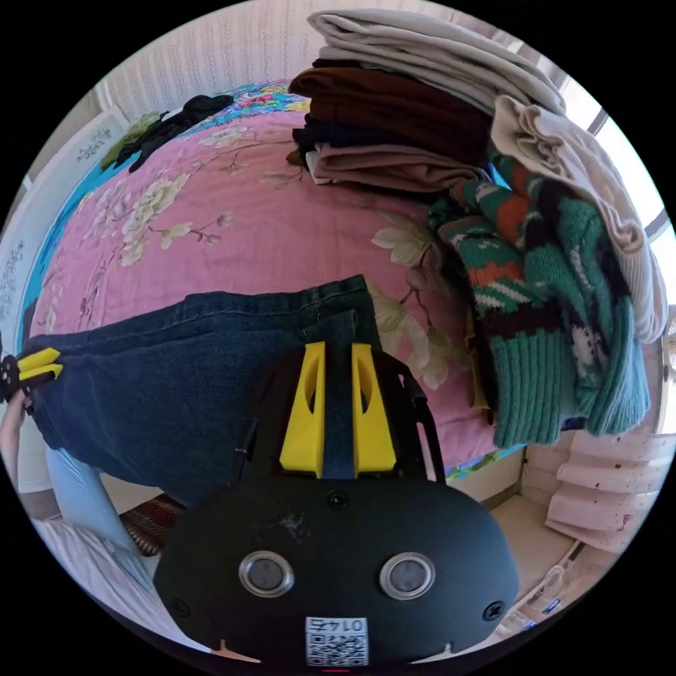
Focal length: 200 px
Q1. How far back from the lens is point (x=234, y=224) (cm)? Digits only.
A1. 20.3

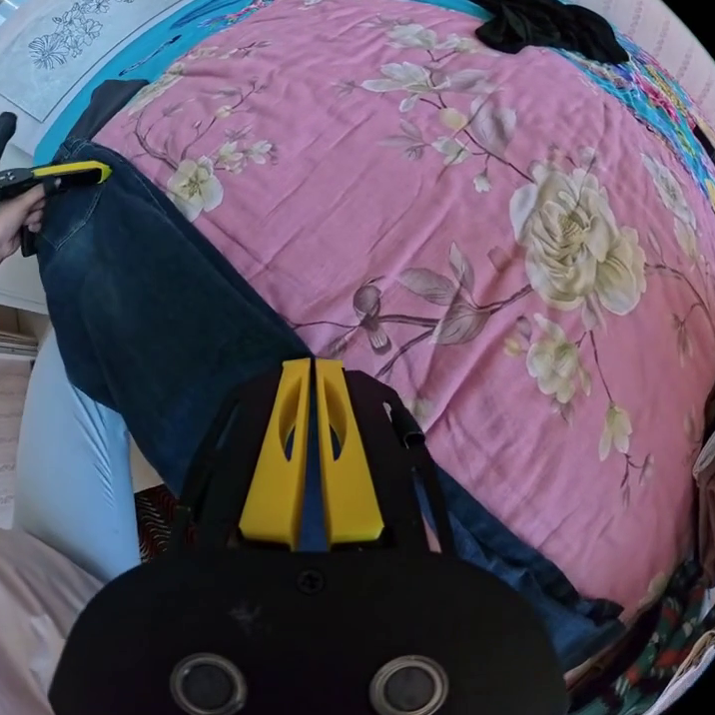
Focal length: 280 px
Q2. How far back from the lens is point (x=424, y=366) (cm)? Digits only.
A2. 20.5

